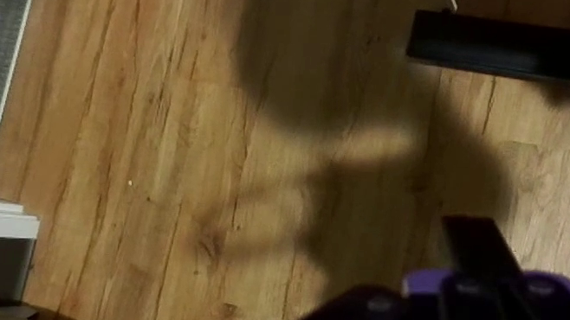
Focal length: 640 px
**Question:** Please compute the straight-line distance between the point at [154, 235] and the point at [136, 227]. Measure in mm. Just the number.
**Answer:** 45

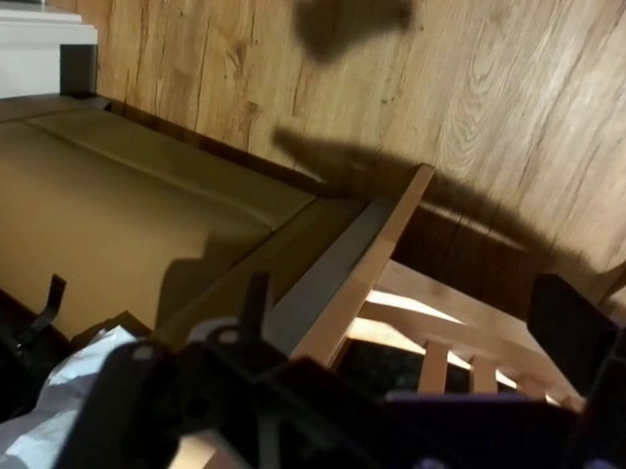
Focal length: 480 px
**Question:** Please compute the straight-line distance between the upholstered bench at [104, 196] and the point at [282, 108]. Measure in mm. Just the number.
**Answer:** 477

